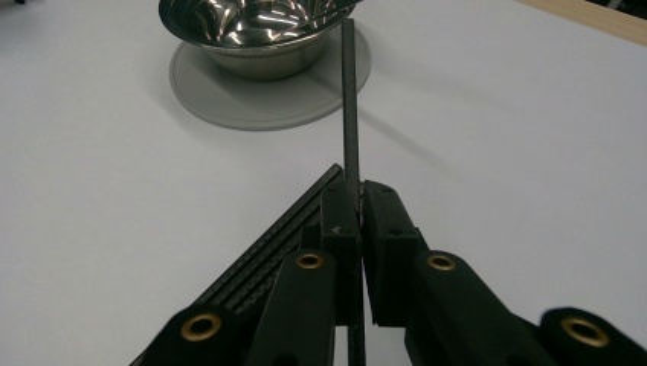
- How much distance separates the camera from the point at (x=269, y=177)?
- Roughly 20.5 cm.
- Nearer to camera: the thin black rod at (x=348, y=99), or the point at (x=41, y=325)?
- The thin black rod at (x=348, y=99).
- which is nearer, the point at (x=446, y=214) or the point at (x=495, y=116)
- The point at (x=446, y=214).
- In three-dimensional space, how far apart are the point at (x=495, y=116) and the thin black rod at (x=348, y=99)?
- Roughly 15.5 cm.
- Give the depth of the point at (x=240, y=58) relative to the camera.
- Roughly 21.5 cm.
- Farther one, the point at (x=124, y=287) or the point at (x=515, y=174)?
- The point at (x=515, y=174).
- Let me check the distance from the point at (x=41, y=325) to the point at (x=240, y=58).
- Roughly 18.0 cm.
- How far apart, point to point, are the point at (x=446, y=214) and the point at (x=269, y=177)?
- Roughly 10.7 cm.
